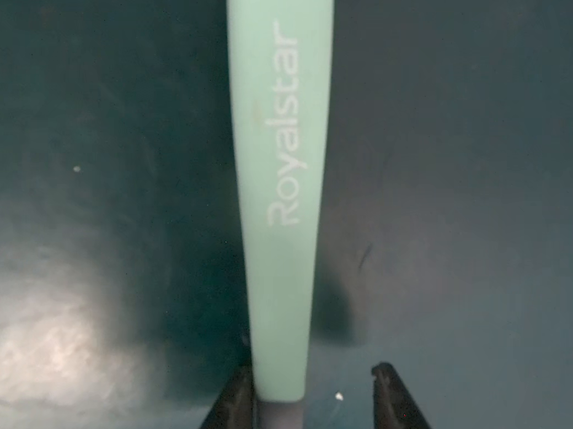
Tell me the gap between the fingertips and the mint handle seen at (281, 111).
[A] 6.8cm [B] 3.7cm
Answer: A
